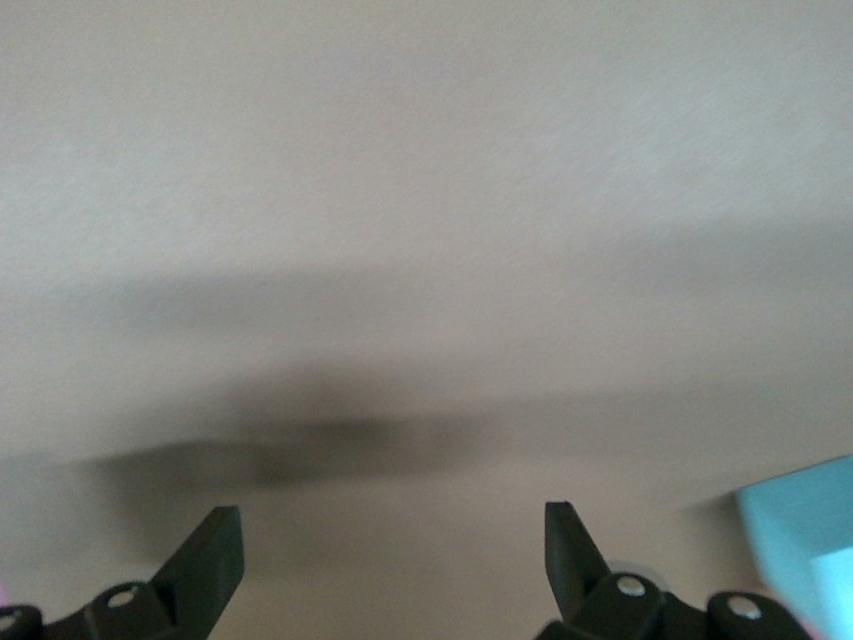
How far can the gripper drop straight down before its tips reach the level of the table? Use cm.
11.1cm

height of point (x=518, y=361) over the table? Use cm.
0.0cm

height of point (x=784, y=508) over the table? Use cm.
2.1cm

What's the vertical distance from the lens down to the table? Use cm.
26.0cm

